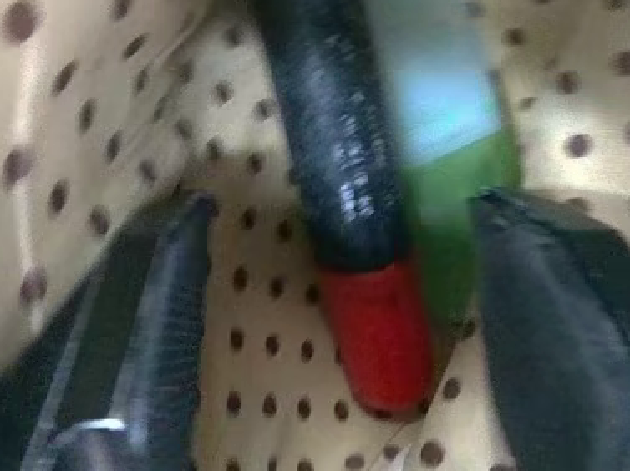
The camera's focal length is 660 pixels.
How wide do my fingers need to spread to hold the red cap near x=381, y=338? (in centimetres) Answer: 1.5
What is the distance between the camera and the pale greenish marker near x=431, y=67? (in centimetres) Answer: 11.3
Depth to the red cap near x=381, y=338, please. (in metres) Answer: 0.110
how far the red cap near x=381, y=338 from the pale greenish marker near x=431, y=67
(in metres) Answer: 0.047
